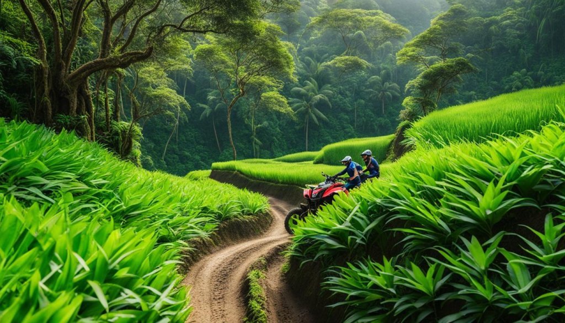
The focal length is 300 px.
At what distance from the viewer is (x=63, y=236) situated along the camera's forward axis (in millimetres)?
1886

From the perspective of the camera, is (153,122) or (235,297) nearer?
(235,297)

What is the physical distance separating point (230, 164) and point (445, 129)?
15.4 metres

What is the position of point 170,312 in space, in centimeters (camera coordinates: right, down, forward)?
(-78, 106, 208)

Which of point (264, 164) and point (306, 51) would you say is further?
point (306, 51)

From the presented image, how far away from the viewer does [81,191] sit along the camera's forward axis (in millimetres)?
4102

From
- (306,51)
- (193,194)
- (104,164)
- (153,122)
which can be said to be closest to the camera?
(104,164)

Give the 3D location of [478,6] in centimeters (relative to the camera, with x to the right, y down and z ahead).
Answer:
(3064, -2429, 4653)

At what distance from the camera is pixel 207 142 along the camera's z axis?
150 feet

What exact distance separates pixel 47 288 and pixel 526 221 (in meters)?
3.40

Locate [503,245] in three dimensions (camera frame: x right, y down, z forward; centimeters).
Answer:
(185, 70, 248)

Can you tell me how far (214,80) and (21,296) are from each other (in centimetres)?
4648

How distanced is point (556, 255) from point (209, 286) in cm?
417

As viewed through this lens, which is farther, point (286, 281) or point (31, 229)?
point (286, 281)

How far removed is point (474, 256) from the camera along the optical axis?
7.29 ft

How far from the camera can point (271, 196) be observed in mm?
13594

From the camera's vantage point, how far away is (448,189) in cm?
310

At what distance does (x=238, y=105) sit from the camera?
1799 inches

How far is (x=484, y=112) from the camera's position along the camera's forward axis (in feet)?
25.8

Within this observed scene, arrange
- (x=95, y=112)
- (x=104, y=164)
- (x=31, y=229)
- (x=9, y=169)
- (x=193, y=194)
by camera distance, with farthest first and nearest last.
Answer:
1. (x=95, y=112)
2. (x=193, y=194)
3. (x=104, y=164)
4. (x=9, y=169)
5. (x=31, y=229)

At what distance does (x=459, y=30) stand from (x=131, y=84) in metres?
38.6

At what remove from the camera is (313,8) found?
2542 inches

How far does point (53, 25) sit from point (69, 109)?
2.36 metres
